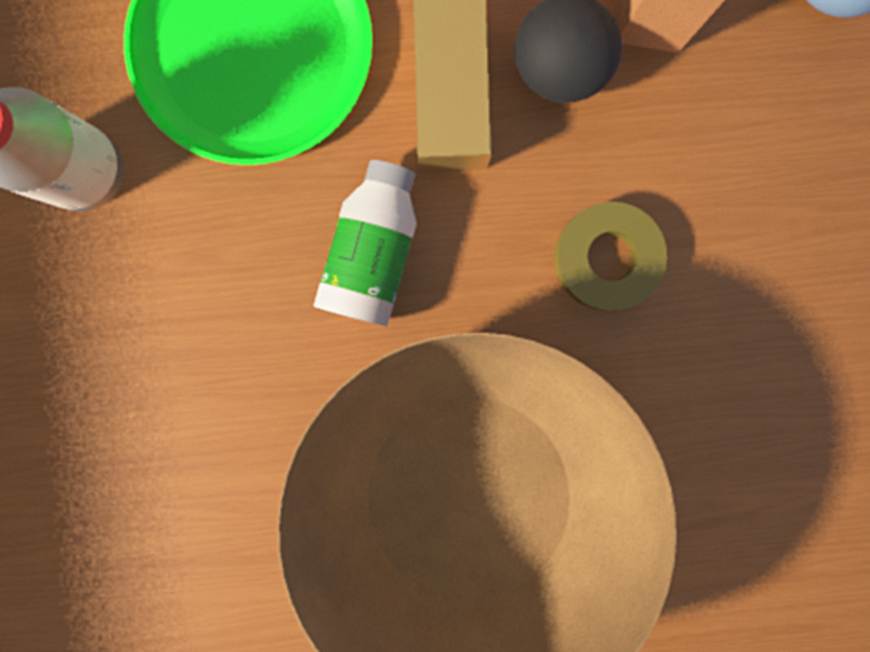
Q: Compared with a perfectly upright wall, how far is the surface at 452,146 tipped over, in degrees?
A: Roughly 89°.
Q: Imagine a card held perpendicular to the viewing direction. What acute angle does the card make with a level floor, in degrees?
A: Roughly 0°.
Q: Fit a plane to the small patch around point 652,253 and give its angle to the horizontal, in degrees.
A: Roughly 0°.
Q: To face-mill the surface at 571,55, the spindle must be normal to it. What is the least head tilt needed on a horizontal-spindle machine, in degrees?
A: Roughly 66°.
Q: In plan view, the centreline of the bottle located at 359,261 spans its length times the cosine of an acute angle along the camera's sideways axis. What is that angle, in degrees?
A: Roughly 74°.
